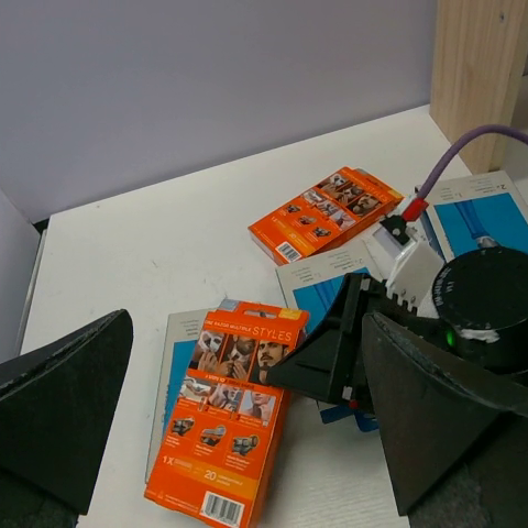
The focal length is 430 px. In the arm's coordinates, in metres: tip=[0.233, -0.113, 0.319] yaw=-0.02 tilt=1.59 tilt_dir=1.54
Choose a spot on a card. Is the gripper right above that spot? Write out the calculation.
Card: pixel (173, 352)
Going straight down, the gripper lands at: (331, 512)
Error right in the picture ≈ -0.157 m
Error up in the picture ≈ 0.157 m
Picture right, in the arm's axes = (cos(yaw), sin(yaw)) = (cos(-0.02), sin(-0.02)) = (1.000, -0.020)
Picture up, in the arm's axes = (-sin(yaw), cos(yaw)) = (0.020, 1.000)
Move = error right × picture right + error up × picture up = -0.157 × (1.000, -0.020) + 0.157 × (0.020, 1.000) = (-0.154, 0.160) m
New position = tip + move = (0.233, -0.113) + (-0.154, 0.160) = (0.079, 0.047) m
Length of the move = √((-0.154)² + 0.160²) = 0.222 m
Lined up (within 0.02 m)? 0.222 ≥ 0.02, so no
